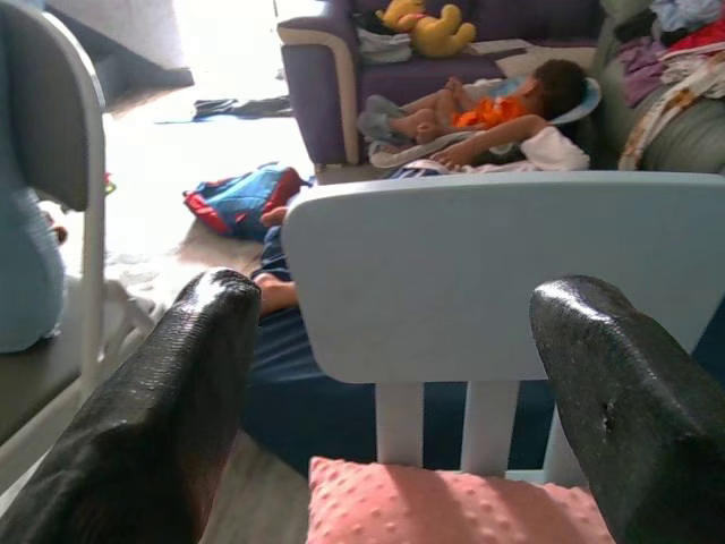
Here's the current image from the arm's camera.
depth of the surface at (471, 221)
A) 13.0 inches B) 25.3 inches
A
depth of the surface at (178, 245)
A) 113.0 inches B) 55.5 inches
B
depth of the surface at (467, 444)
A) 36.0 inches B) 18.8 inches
B
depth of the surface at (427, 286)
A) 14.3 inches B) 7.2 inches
A
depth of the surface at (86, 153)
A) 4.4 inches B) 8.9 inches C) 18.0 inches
C
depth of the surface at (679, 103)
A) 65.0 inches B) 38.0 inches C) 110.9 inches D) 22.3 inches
B
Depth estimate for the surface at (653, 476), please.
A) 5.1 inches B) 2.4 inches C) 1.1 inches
B
